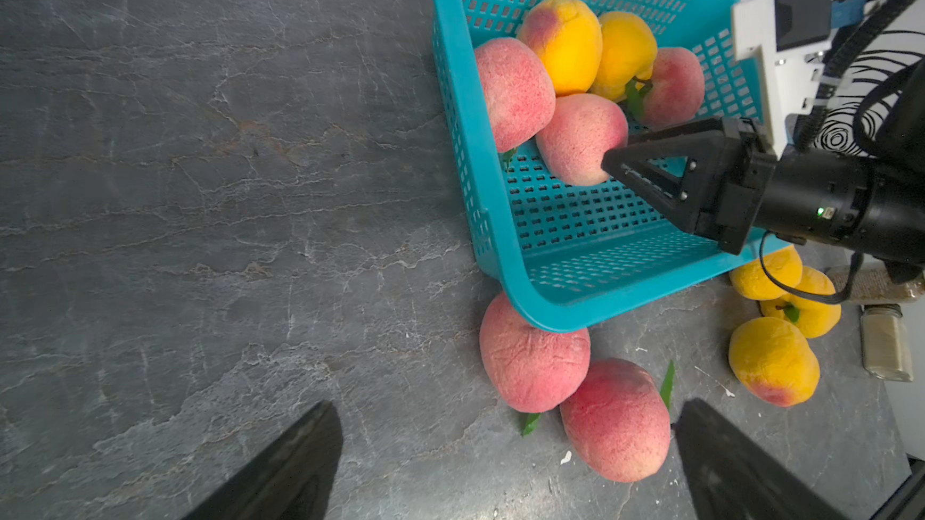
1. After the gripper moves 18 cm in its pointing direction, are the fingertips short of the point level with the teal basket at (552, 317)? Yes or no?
no
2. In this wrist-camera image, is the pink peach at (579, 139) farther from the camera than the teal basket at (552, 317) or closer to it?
farther
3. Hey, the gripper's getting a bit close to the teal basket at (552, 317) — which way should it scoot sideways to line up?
right
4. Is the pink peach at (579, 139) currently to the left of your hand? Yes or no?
no
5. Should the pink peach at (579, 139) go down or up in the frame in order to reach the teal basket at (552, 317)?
down
